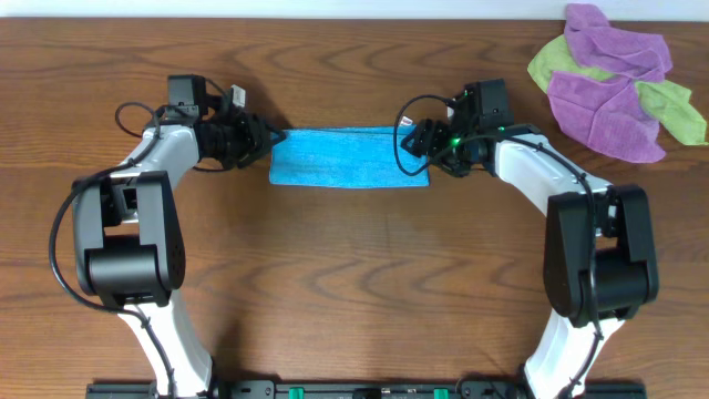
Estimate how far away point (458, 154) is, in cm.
81.3
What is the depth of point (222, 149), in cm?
81.9
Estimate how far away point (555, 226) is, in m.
0.504
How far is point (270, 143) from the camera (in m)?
0.865
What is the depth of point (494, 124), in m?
0.742
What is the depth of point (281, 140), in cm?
90.8
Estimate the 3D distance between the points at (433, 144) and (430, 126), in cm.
3.9
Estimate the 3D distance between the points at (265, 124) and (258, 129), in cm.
3.4
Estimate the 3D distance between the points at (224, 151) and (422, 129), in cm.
33.0
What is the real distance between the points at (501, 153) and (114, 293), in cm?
48.8
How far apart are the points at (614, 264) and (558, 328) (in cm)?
11.3
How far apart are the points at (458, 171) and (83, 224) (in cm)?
57.9
